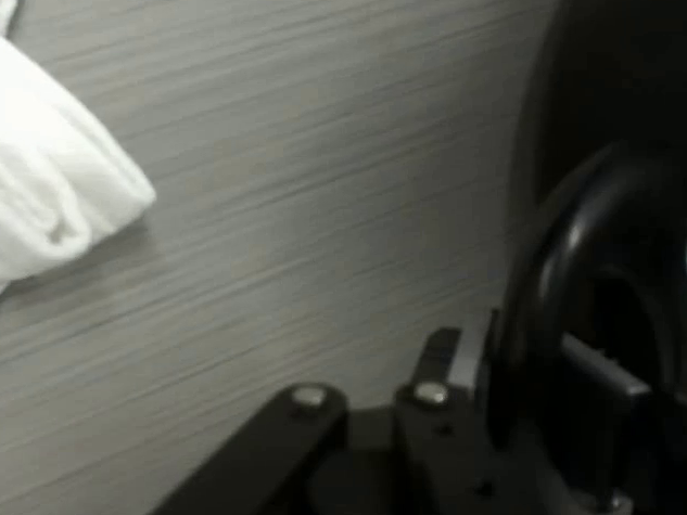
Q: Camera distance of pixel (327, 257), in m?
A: 0.242
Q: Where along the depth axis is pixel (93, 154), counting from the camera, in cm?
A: 16.0
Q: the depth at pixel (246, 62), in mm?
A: 220
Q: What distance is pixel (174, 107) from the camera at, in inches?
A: 8.5
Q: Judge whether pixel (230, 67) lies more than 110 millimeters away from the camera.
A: Yes.
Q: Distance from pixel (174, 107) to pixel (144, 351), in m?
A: 0.069
